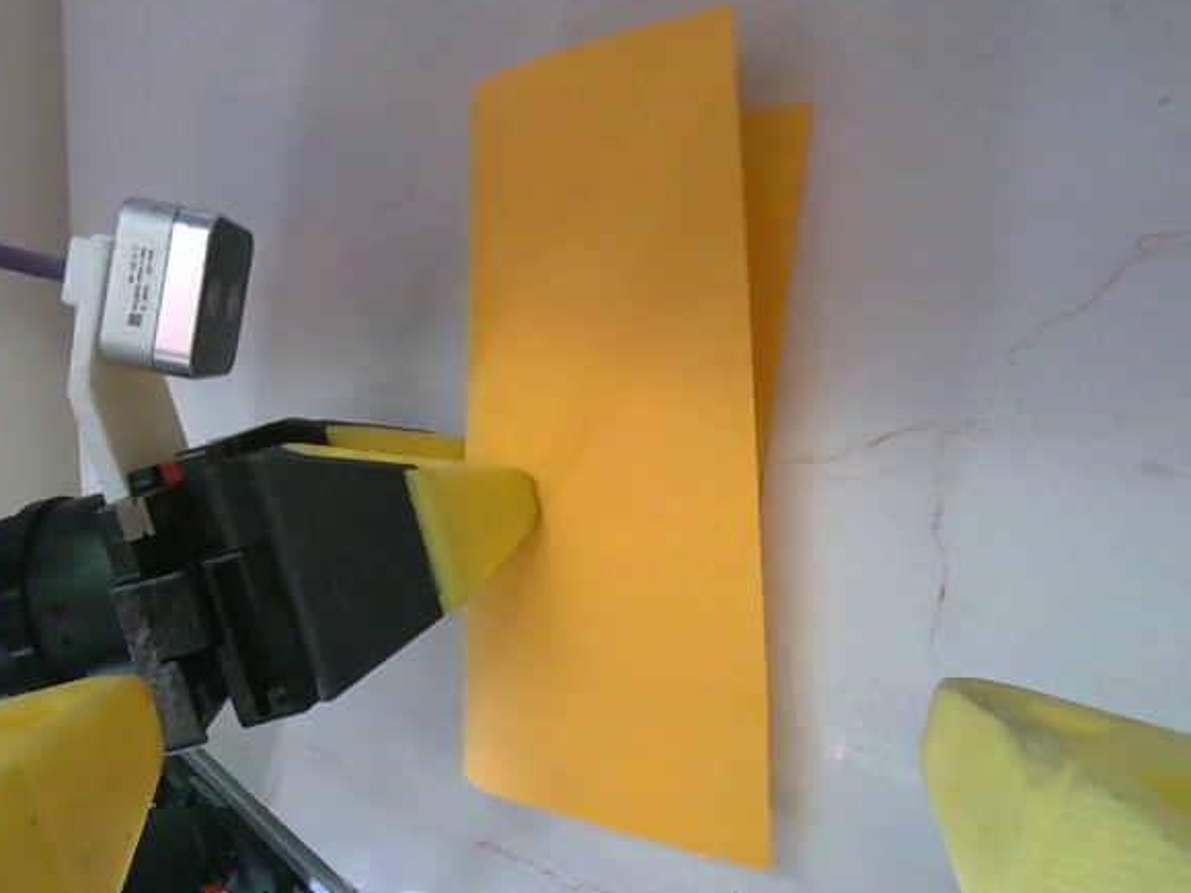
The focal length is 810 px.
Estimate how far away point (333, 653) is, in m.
0.184
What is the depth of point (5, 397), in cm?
64.8
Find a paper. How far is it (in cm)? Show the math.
Position in the image: (612, 641)
Opposite edges: (621, 828), (634, 31)
Size in pixels = sqrt((634 - 621)^2 + (828 - 31)^2) = 797 px
Physical size: about 20.3 cm
Depth = focal length * physical size / size in pixels = 810 * 20.3 / 797 = 20.6 cm
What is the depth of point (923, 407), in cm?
17.0
